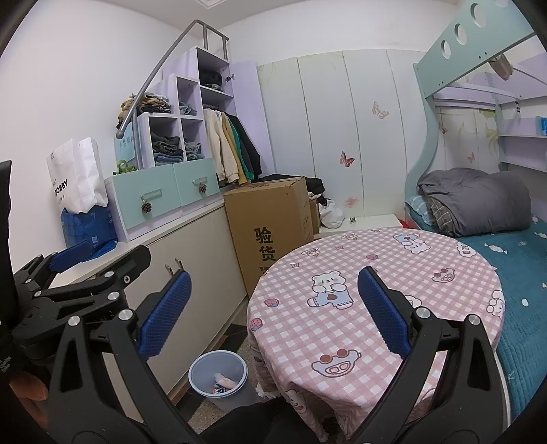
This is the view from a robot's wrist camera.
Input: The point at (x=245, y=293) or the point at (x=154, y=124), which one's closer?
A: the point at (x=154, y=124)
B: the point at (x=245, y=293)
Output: A
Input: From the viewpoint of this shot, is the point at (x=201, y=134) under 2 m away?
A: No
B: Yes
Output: B
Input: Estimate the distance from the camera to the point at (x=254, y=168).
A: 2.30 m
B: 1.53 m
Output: B
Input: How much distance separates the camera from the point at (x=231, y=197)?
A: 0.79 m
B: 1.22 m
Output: B
